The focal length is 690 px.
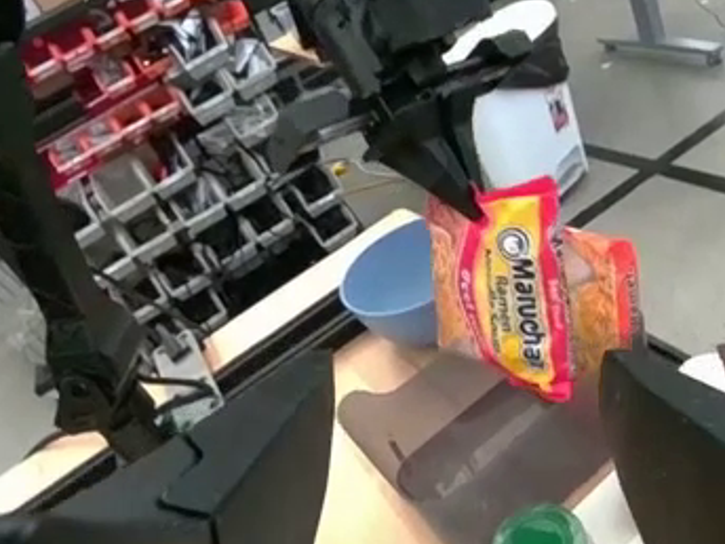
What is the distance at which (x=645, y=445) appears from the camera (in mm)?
88

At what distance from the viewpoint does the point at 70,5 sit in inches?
77.38

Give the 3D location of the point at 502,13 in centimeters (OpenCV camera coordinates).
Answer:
(46.9, -86.2, 223.4)

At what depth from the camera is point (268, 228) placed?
237.6cm

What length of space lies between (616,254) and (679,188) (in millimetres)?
1901

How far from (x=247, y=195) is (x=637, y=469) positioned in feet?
7.361

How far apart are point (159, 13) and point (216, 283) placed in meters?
0.871

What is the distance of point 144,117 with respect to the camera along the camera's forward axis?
7.001 feet

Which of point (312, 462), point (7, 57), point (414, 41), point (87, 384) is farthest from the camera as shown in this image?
point (87, 384)

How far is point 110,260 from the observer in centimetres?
221.6

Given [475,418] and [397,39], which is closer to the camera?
[397,39]

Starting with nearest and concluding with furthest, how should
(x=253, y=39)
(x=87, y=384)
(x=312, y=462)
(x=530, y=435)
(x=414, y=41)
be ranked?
(x=312, y=462) < (x=414, y=41) < (x=530, y=435) < (x=87, y=384) < (x=253, y=39)

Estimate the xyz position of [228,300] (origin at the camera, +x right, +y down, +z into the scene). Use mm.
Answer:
(-459, 98, 2389)

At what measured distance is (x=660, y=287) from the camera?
1784mm

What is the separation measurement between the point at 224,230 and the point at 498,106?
98.8 centimetres

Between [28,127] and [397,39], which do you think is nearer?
[397,39]

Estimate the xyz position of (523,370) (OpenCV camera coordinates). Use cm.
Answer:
(9.8, 6.0, 41.1)

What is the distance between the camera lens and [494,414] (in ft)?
1.745

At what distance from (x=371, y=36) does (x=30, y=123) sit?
284 mm

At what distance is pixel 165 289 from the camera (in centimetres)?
230.2

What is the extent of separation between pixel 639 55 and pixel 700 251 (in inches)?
59.27

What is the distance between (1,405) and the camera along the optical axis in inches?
109.22
